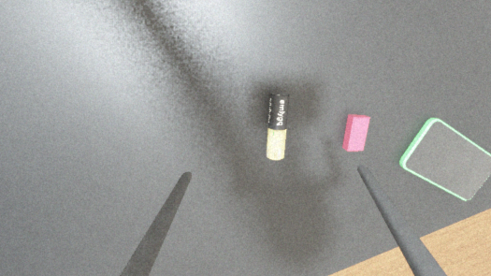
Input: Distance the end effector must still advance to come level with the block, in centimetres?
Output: Roughly 11 centimeters.
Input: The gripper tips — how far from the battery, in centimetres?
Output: Roughly 9 centimeters.
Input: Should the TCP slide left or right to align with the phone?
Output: Right.
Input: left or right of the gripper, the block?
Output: Right.
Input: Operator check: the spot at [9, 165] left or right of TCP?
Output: Left.
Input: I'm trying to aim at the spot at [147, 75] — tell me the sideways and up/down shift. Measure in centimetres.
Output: Left by 11 centimeters, up by 3 centimeters.
